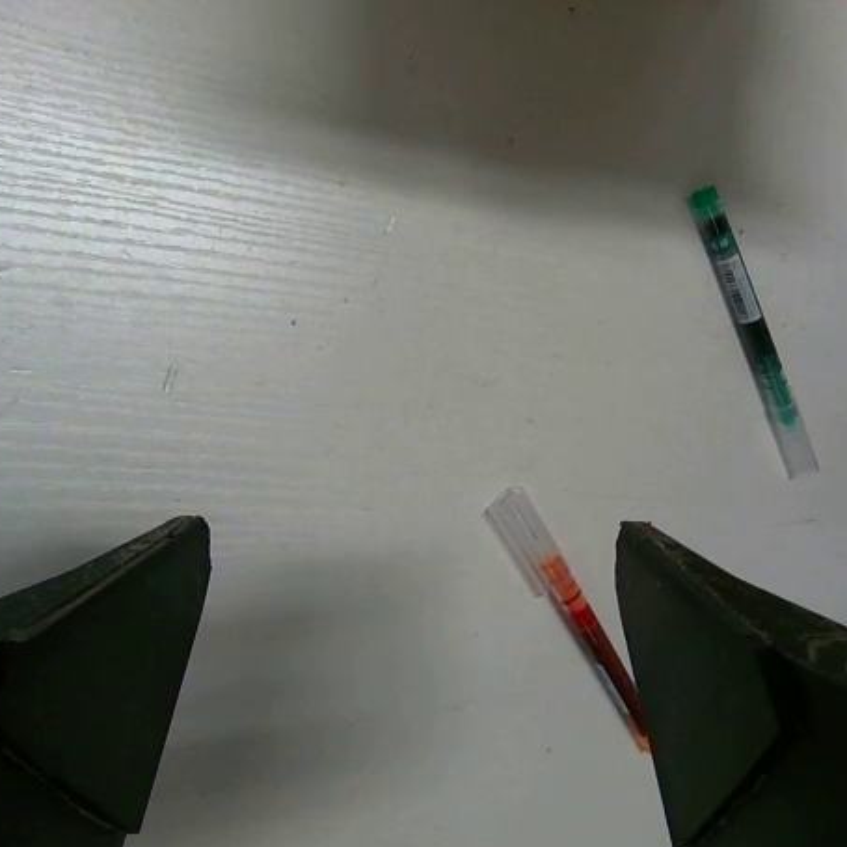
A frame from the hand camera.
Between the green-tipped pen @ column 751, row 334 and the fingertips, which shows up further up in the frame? In the frame, the green-tipped pen @ column 751, row 334 appears further up.
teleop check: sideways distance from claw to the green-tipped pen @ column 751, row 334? 5.5 inches to the right, more or less.
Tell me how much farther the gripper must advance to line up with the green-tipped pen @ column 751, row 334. Approximately 6.1 inches.
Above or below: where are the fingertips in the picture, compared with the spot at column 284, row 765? The fingertips appear above the spot at column 284, row 765 in the picture.
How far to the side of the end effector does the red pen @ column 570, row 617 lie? My estimate is 2.2 inches to the right.
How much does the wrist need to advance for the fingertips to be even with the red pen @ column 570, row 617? I'd say 1.9 inches.
